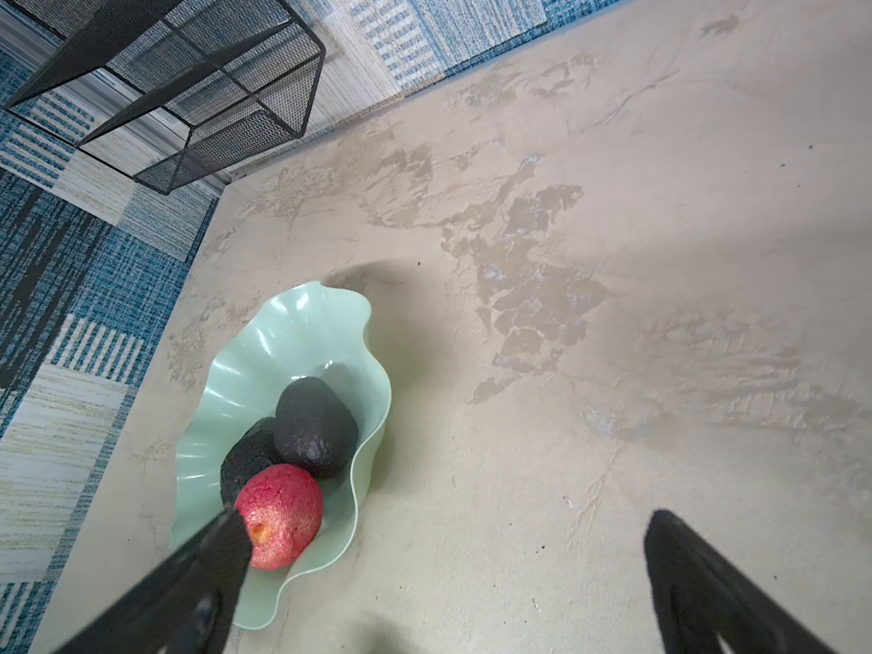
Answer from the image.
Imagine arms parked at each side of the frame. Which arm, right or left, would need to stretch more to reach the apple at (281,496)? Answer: right
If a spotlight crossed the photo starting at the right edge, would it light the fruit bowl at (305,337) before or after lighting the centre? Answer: after
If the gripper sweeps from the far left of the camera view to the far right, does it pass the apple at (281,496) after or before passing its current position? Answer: before
